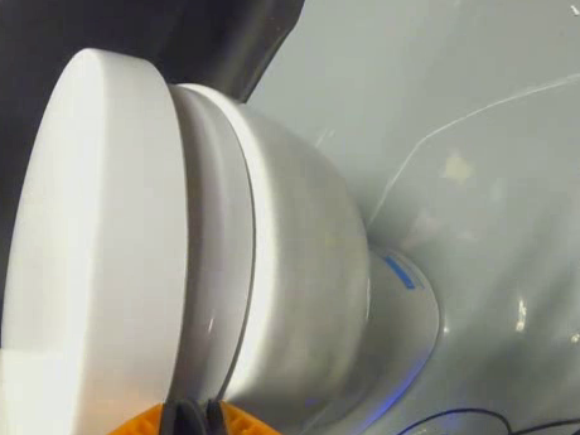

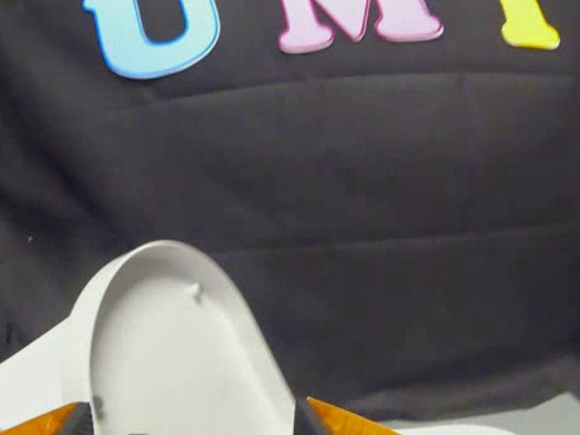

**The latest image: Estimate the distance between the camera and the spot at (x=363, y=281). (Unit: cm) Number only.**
84.0

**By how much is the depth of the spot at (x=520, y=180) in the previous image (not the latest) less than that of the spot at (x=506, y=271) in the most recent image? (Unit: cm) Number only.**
42.1

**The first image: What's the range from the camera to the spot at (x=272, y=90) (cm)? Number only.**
71.1

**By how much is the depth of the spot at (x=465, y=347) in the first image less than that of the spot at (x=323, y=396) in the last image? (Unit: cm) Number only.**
55.0

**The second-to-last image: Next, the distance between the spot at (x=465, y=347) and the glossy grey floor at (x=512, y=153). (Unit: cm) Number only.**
22.9

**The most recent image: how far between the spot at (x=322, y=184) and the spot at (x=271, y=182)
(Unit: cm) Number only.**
10.0

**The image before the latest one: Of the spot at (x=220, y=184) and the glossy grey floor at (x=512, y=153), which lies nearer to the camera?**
spot at (x=220, y=184)

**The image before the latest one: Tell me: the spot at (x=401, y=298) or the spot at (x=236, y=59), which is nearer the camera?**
spot at (x=401, y=298)

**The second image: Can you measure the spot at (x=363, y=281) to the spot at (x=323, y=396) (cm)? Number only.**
35.5

